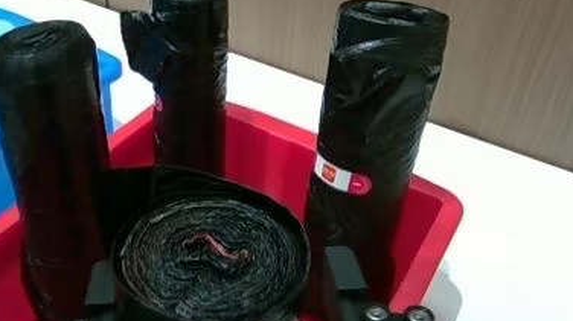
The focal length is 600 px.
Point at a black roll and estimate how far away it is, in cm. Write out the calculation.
Position in the image: (174, 41)
Endpoints: (130, 66), (226, 66)
Apparent span = 226 - 130 = 96 px
Actual span ~ 4.9 cm
Distance = focal length * actual span / apparent span = 600 * 4.9 / 96 = 30.6 cm
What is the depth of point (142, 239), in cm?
15.6
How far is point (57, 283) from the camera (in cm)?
26.2
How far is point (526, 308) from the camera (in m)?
0.321
